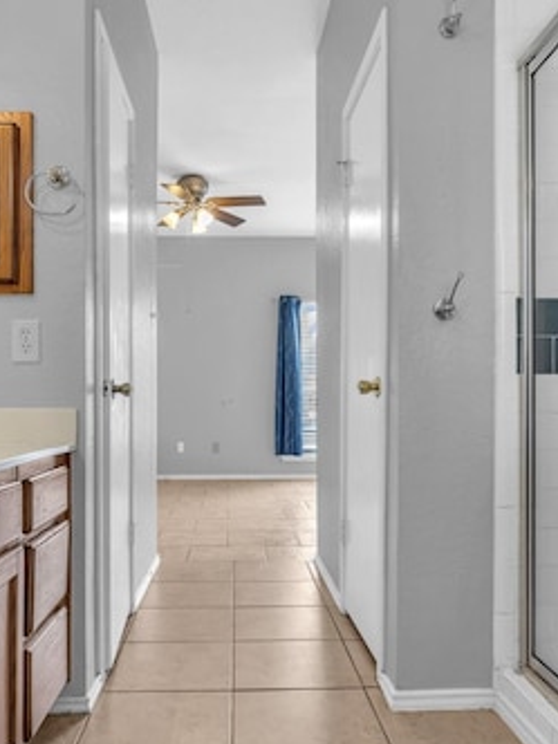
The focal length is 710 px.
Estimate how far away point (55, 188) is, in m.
1.92
